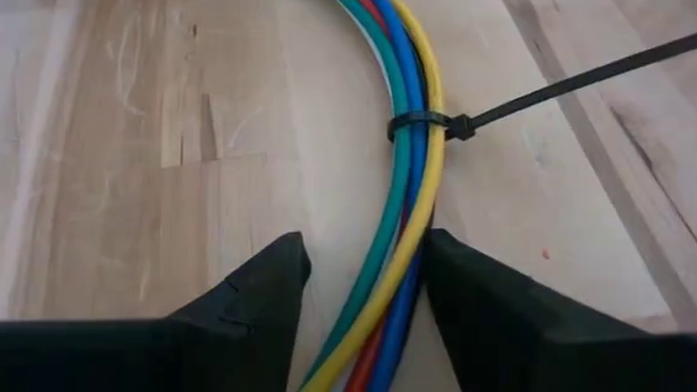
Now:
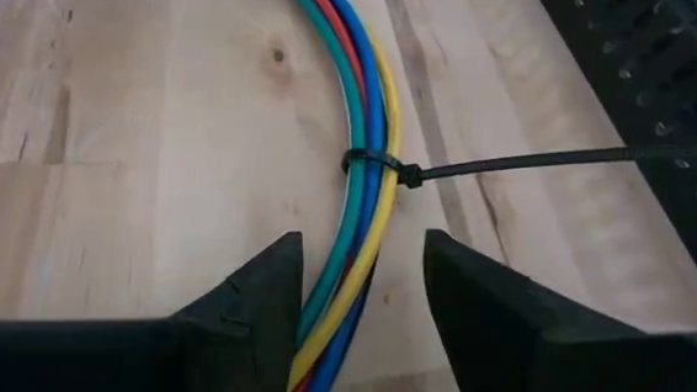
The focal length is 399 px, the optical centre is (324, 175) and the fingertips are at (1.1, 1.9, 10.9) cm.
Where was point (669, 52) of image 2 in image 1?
out of view
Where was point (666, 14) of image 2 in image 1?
out of view
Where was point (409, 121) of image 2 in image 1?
[528, 76]
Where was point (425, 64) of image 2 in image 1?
[536, 15]
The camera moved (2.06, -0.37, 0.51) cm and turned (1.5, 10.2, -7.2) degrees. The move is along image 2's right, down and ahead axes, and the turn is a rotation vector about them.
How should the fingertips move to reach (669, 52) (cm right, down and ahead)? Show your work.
Same point in image 1: out of view, so can't triangulate
Depth by eye: about 15.5 cm
Right of the camera: about 13.6 cm
Down from the camera: about -4.9 cm
From the fingertips = (right, down, depth) - fingertips = (13.6, -4.9, 15.5) - (1.1, 1.9, 10.9) = (12.5, -6.8, 4.6) cm
Between the fingers? no
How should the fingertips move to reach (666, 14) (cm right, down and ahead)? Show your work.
Same point in image 1: out of view, so can't triangulate
Depth by eye: about 15.4 cm
Right of the camera: about 13.4 cm
Down from the camera: about -6.3 cm
From the fingertips = (right, down, depth) - fingertips = (13.4, -6.3, 15.4) - (1.1, 1.9, 10.9) = (12.3, -8.2, 4.5) cm
Between the fingers? no
